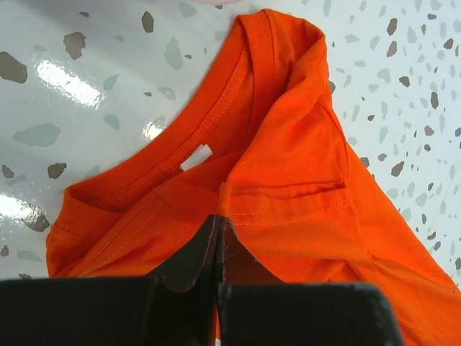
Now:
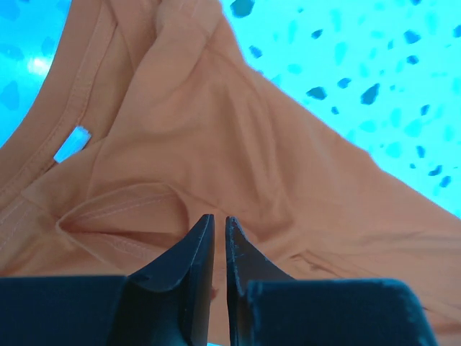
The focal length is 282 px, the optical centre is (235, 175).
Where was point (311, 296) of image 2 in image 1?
on the gripper
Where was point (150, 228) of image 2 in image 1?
hidden
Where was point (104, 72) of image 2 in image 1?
[232, 106]
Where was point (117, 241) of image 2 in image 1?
hidden
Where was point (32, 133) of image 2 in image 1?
[168, 143]
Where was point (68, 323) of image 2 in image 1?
on the gripper
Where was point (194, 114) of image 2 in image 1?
[292, 153]
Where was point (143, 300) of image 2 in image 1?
on the gripper
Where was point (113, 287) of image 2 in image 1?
on the gripper
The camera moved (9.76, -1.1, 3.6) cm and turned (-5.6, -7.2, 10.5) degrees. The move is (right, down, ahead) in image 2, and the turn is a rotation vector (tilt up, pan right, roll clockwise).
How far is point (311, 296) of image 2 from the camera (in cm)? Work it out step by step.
Match in image 1: it moves with the camera, so can't triangulate
Depth by eye ~ 3.4 cm
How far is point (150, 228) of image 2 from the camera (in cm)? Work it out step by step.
Match in image 1: hidden, so can't triangulate
Depth by eye ~ 19.5 cm
